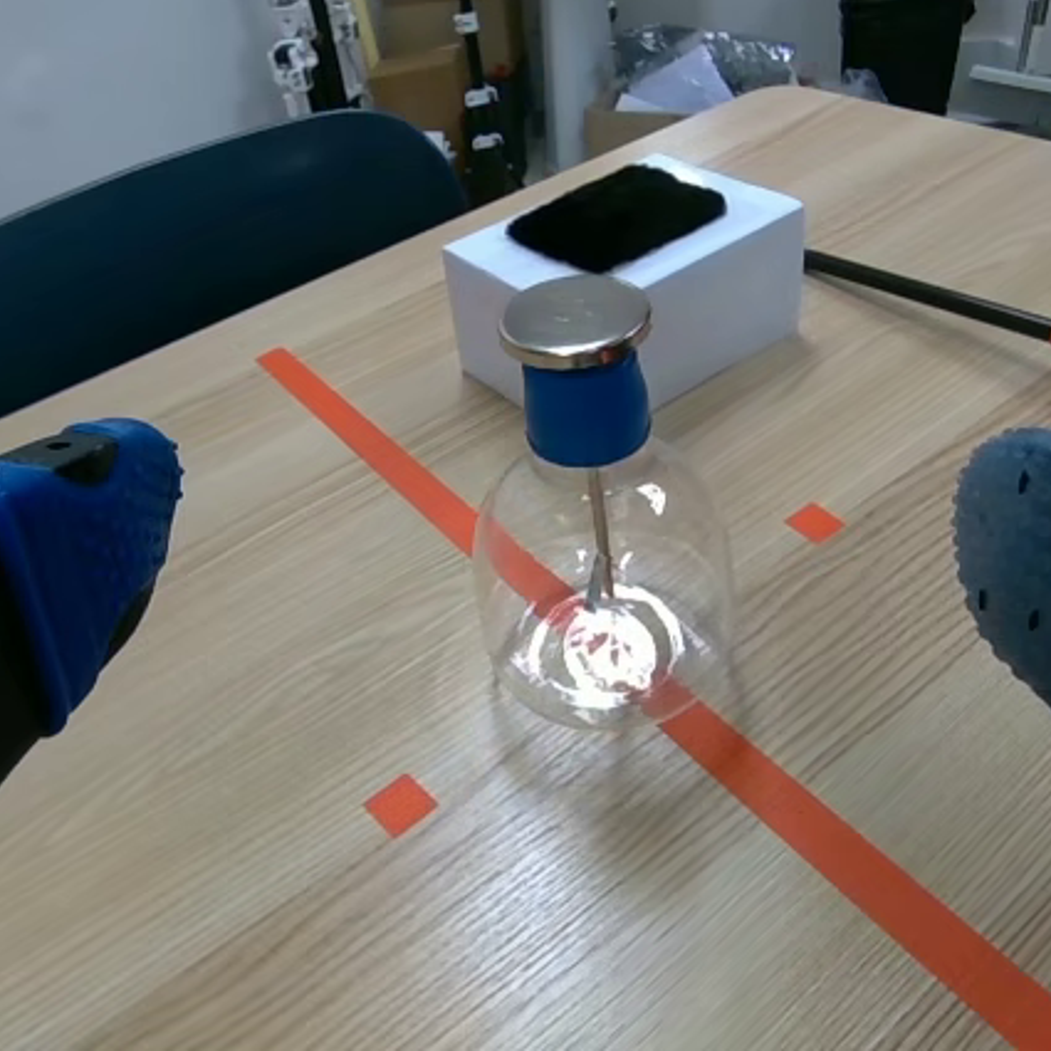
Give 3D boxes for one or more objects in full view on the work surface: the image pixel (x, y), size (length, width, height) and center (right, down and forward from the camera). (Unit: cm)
1. clear glass bottle: [604, 579], [7.8, 6.2, 15.4], [2.3, 0.6, 32.7] cm

